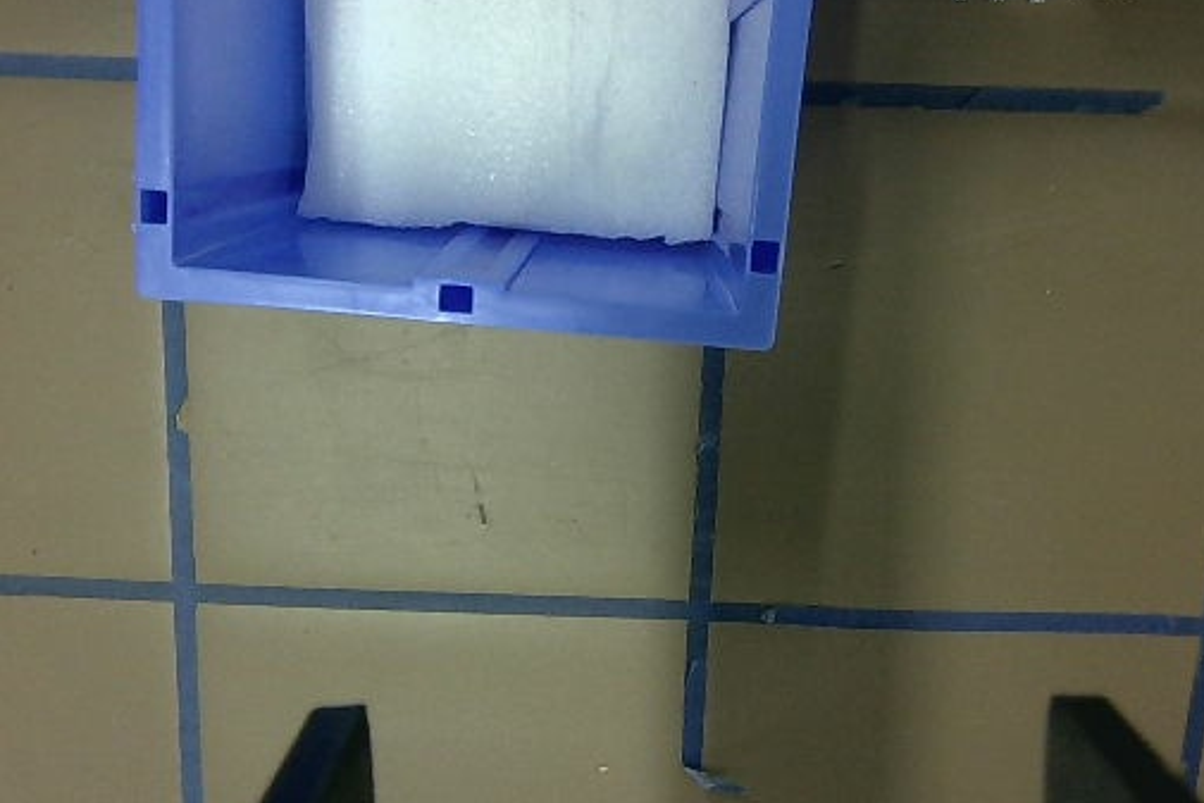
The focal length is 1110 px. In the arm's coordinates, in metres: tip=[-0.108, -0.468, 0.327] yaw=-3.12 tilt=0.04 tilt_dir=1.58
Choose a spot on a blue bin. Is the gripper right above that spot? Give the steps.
Blue bin: pixel (222, 234)
Going straight down, the gripper lands at: (647, 344)
Offset right in the image ≈ -0.147 m
Offset up in the image ≈ 0.059 m
Image right, in the arm's axes = (cos(yaw), sin(yaw)) = (cos(-3.12), sin(-3.12)) = (-1.000, -0.022)
Image up, in the arm's axes = (-sin(yaw), cos(yaw)) = (0.022, -1.000)
Move = offset right × image right + offset up × image up = -0.147 × (-1.000, -0.022) + 0.059 × (0.022, -1.000) = (0.148, -0.056) m
Goal = tip + move = (-0.108, -0.468) + (0.148, -0.056) = (0.040, -0.524) m
Length of the move = √(0.148² + (-0.056)²) = 0.158 m
Lined up (within 0.02 m)? 0.158 ≥ 0.02, so no
